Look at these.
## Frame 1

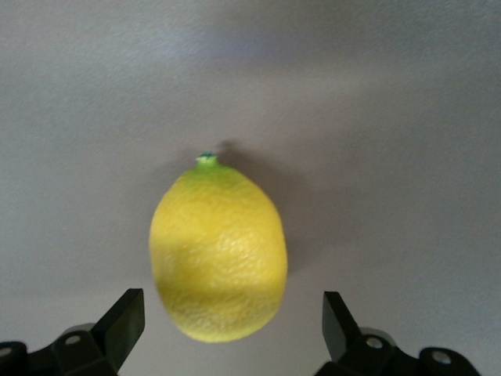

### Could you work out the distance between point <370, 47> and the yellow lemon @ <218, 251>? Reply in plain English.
That's roughly 9 cm.

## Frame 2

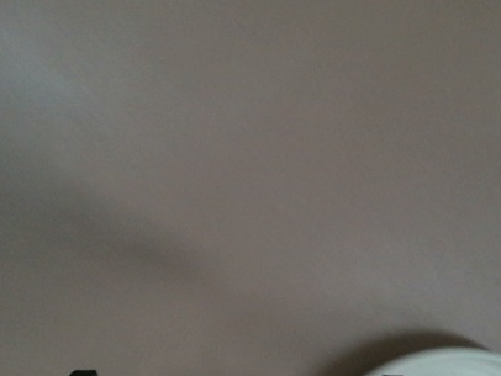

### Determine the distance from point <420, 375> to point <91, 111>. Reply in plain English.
They're about 23 cm apart.

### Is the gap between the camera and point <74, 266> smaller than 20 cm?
no

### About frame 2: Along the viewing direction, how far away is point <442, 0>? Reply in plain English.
It's 28 cm away.

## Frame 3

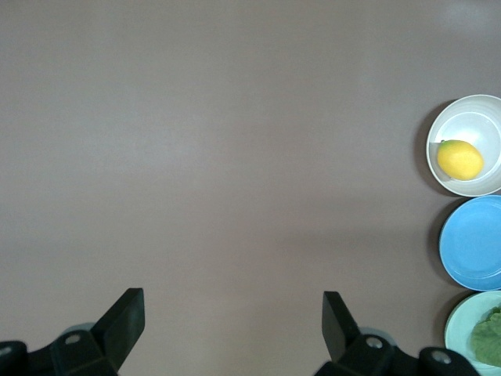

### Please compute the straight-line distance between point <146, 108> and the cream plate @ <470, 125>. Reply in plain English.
About 62 cm.

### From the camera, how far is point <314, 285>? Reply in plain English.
The camera is 60 cm from point <314, 285>.

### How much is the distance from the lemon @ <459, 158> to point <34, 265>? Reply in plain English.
About 83 cm.

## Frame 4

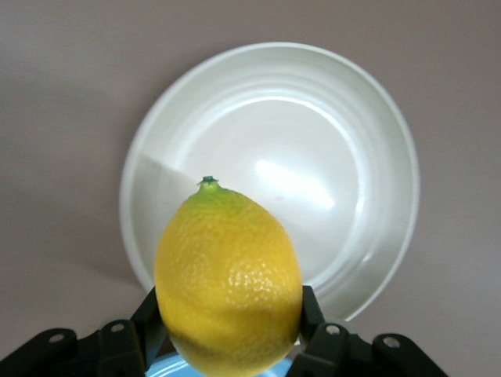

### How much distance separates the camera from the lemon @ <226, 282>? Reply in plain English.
The camera is 11 cm from the lemon @ <226, 282>.

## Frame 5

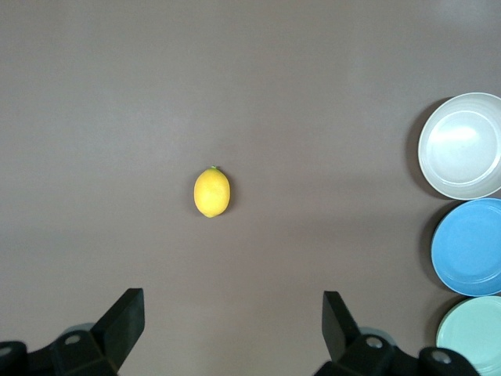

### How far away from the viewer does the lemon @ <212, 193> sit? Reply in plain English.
Close to 51 cm.

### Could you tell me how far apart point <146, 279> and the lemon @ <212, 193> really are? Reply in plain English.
They're about 22 cm apart.

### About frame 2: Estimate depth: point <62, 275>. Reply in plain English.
It's roughly 24 cm from the lens.

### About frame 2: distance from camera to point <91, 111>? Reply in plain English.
25 cm from the camera.

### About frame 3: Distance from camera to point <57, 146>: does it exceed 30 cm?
yes

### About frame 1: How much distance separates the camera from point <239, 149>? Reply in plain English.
Point <239, 149> sits about 13 cm away.

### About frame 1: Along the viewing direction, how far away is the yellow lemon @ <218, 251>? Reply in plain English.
11 cm or so.

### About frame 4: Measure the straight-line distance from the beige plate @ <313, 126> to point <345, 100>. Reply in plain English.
Looks like 3 cm.

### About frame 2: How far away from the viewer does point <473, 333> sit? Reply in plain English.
27 cm from the camera.

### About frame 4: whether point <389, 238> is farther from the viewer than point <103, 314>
yes

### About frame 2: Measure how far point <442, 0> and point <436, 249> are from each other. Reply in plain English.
Approximately 14 cm.

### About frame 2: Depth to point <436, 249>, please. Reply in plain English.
Point <436, 249> sits about 27 cm away.

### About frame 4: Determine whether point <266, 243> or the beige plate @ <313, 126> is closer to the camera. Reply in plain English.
Point <266, 243> is nearer the lens.

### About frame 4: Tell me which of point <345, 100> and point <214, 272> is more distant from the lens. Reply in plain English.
Point <345, 100> is further.

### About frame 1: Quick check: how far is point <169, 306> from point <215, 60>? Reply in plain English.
Around 10 cm.

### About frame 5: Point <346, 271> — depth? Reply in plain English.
The depth is 58 cm.

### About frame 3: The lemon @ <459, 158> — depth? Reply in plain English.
About 56 cm.

